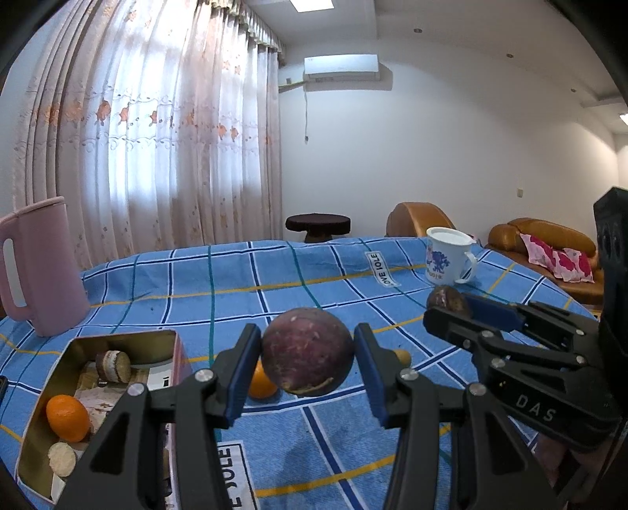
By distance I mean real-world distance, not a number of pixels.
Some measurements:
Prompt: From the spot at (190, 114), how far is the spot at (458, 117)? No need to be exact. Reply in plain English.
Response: Around 2.6 m.

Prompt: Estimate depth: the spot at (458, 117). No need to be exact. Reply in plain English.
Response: Close to 1.8 m.

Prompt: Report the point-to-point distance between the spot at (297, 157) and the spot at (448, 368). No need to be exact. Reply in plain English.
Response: I get 2.6 m.

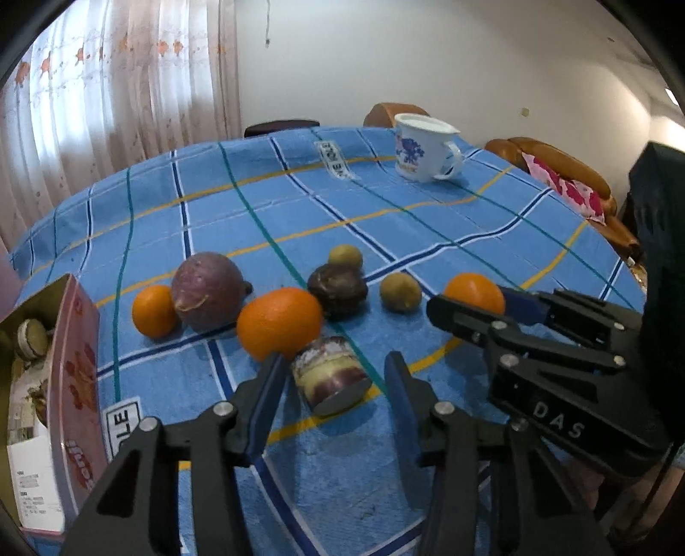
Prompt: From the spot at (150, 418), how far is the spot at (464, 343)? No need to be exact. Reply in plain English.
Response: Around 0.2 m.

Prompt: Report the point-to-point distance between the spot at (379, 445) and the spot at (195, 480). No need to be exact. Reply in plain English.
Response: I get 0.1 m.

